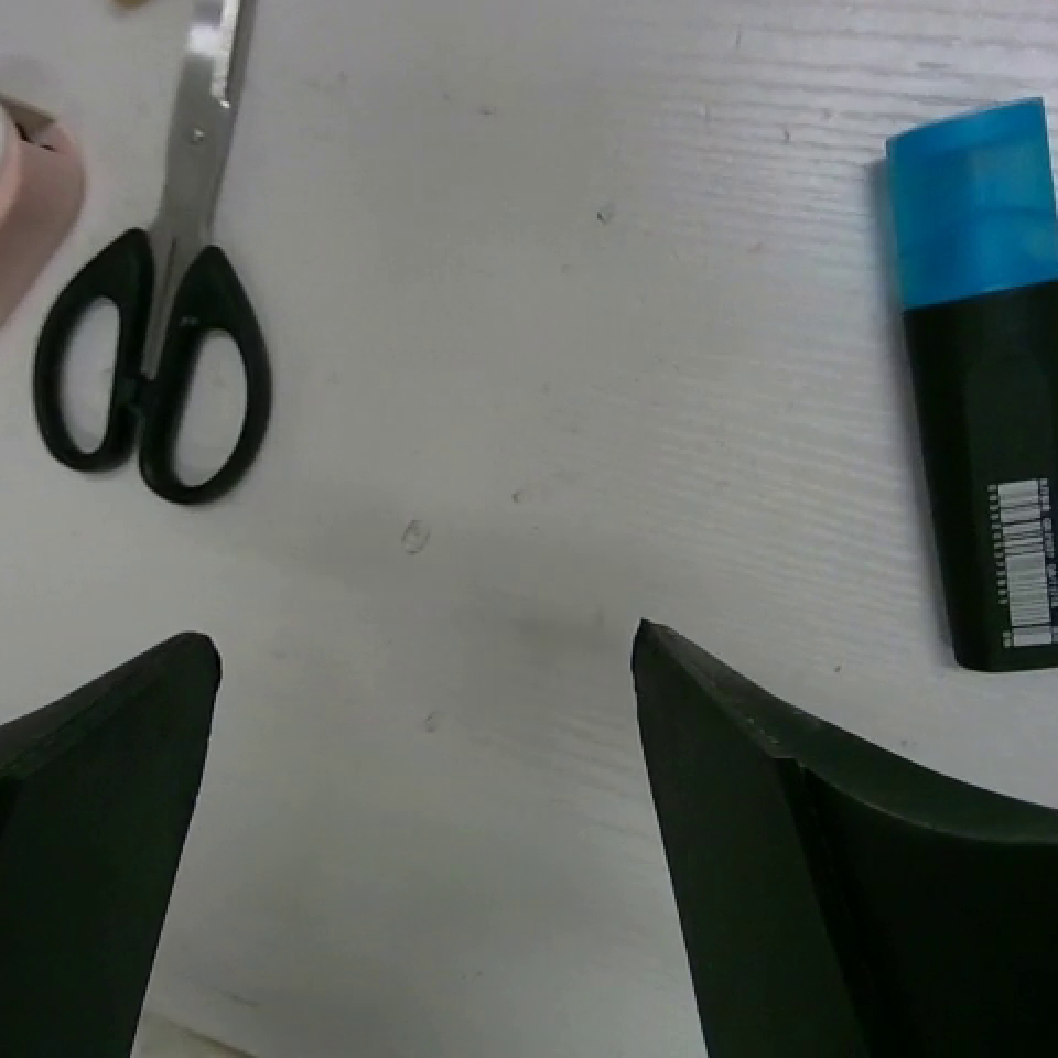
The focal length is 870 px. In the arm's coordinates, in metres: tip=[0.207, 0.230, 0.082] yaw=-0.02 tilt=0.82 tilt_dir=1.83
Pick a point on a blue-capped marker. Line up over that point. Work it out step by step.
Blue-capped marker: at (986, 292)
Spot straight below the gripper: (502, 593)
Offset right in the picture ≈ 0.094 m
Offset up in the picture ≈ 0.061 m
Picture right, in the arm's axes = (cos(yaw), sin(yaw)) = (cos(-0.02), sin(-0.02)) = (1.000, -0.020)
Picture up, in the arm's axes = (-sin(yaw), cos(yaw)) = (0.020, 1.000)
Move = offset right × picture right + offset up × picture up = 0.094 × (1.000, -0.020) + 0.061 × (0.020, 1.000) = (0.095, 0.059) m
Goal = tip + move = (0.207, 0.230) + (0.095, 0.059) = (0.302, 0.289) m
Length of the move = √(0.095² + 0.059²) = 0.112 m
Already lined up (within 0.02 m)? 0.112 ≥ 0.02, so no
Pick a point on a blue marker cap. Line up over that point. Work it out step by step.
Blue marker cap: at (970, 175)
Spot straight below the gripper: (502, 593)
Offset right in the picture ≈ 0.091 m
Offset up in the picture ≈ 0.082 m
Picture right, in the arm's axes = (cos(yaw), sin(yaw)) = (cos(-0.02), sin(-0.02)) = (1.000, -0.020)
Picture up, in the arm's axes = (-sin(yaw), cos(yaw)) = (0.020, 1.000)
Move = offset right × picture right + offset up × picture up = 0.091 × (1.000, -0.020) + 0.082 × (0.020, 1.000) = (0.093, 0.080) m
Goal = tip + move = (0.207, 0.230) + (0.093, 0.080) = (0.300, 0.310) m
Length of the move = √(0.093² + 0.080²) = 0.123 m
Already lined up (within 0.02 m)? 0.123 ≥ 0.02, so no
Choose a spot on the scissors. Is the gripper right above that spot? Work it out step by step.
Scissors: at (173, 285)
Spot straight below the gripper: (502, 593)
Offset right in the picture ≈ -0.078 m
Offset up in the picture ≈ 0.074 m
Picture right, in the arm's axes = (cos(yaw), sin(yaw)) = (cos(-0.02), sin(-0.02)) = (1.000, -0.020)
Picture up, in the arm's axes = (-sin(yaw), cos(yaw)) = (0.020, 1.000)
Move = offset right × picture right + offset up × picture up = -0.078 × (1.000, -0.020) + 0.074 × (0.020, 1.000) = (-0.077, 0.076) m
Goal = tip + move = (0.207, 0.230) + (-0.077, 0.076) = (0.130, 0.306) m
Length of the move = √((-0.077)² + 0.076²) = 0.108 m
Lined up (within 0.02 m)? 0.108 ≥ 0.02, so no
